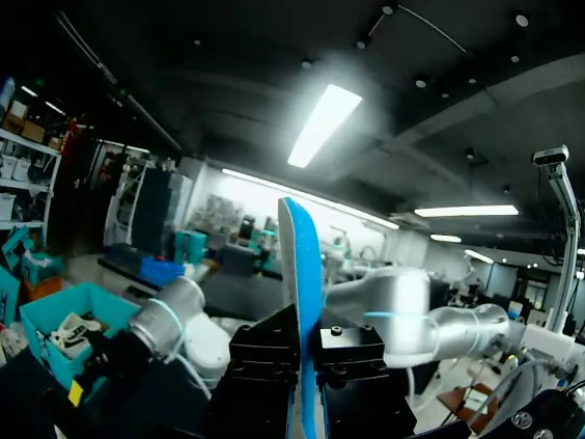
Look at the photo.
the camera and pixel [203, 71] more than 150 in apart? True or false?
False.

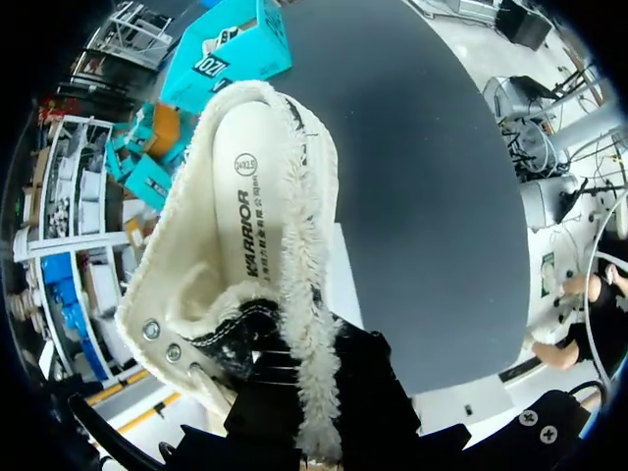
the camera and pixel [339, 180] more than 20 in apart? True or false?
False.

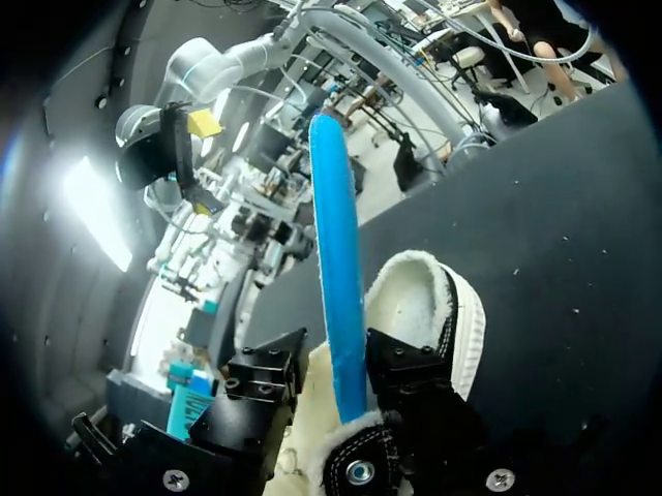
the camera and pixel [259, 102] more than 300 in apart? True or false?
False.

